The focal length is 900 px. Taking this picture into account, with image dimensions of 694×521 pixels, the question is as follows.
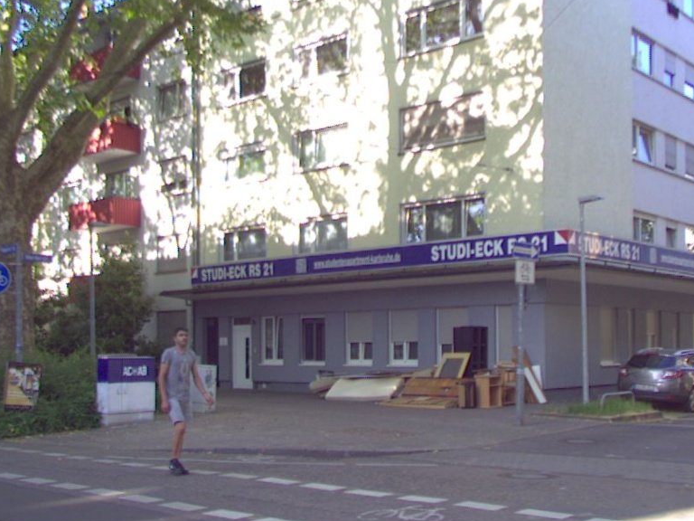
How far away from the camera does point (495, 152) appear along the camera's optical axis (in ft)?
80.8

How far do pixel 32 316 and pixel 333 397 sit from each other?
8.08 m

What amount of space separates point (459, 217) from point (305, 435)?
11610mm

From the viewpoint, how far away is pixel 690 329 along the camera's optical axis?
30.4 metres

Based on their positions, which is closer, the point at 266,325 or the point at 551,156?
the point at 551,156

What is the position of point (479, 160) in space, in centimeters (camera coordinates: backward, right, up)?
(-2498, 365, 264)

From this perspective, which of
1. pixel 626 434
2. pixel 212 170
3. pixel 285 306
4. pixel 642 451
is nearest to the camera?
pixel 642 451

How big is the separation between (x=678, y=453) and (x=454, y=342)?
12.6 meters

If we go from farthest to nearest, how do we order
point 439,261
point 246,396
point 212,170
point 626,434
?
point 212,170 > point 246,396 > point 439,261 > point 626,434

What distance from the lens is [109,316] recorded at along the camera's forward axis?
36485mm

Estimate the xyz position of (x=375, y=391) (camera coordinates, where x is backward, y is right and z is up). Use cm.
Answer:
(-2377, 75, -338)

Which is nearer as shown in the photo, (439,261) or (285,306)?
(439,261)

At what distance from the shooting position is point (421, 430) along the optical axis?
16889mm

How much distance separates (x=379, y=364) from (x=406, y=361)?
346 centimetres

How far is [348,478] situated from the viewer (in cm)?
1073

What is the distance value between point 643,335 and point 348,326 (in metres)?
9.06

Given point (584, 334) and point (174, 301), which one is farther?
point (174, 301)

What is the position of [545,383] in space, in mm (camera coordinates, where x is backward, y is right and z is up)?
(-22901, 5096, -3081)

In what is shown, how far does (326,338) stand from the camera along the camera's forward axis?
2810cm

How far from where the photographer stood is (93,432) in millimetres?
17148

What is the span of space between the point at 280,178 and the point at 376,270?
21.7 feet

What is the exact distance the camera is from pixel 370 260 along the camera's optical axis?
996 inches

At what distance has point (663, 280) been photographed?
25.7 m
